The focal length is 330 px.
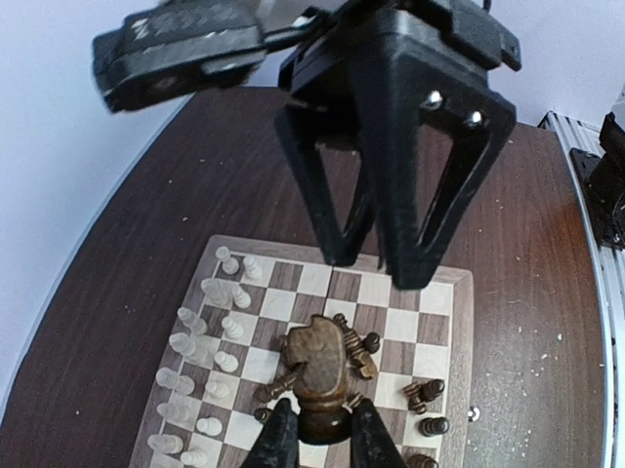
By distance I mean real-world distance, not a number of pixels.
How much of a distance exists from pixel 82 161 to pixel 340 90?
47.0 centimetres

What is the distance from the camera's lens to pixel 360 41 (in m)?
0.085

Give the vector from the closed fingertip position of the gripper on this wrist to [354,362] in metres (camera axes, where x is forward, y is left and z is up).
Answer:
(0.168, -0.027, -0.046)

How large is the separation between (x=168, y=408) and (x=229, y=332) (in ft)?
0.290

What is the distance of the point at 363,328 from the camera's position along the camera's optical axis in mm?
289

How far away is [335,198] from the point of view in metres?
0.408

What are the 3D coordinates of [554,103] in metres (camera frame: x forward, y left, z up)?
(0.498, -0.458, 0.275)

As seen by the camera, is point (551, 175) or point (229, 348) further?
point (551, 175)

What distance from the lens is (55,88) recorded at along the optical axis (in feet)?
1.042

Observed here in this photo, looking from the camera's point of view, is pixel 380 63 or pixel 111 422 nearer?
pixel 380 63

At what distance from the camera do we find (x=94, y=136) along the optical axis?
411 millimetres

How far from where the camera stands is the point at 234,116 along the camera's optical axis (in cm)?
52.8

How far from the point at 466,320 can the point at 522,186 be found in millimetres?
245

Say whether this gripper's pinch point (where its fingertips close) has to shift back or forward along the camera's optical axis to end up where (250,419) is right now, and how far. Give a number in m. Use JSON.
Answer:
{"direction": "forward", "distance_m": 0.156}

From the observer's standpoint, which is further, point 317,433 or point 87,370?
point 87,370

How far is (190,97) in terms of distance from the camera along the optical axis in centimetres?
58.6

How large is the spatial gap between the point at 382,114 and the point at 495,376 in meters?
0.294

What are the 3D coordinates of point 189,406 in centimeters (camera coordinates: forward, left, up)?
(25.6, 11.8, -14.6)

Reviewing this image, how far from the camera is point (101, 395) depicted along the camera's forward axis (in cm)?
28.1

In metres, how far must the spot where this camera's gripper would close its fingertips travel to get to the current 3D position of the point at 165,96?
0.115

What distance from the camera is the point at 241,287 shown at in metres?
0.321

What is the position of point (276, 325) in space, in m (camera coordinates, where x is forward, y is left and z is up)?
(0.296, 0.041, -0.075)

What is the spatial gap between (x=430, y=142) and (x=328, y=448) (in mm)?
423

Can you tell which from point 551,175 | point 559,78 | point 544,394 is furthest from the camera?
point 559,78

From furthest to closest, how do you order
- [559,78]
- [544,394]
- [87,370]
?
[559,78] > [87,370] > [544,394]

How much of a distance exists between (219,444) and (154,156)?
44.7 cm

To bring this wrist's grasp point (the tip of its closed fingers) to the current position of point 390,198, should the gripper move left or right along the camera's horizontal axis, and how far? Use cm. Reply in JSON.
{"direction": "right", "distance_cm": 1.9}
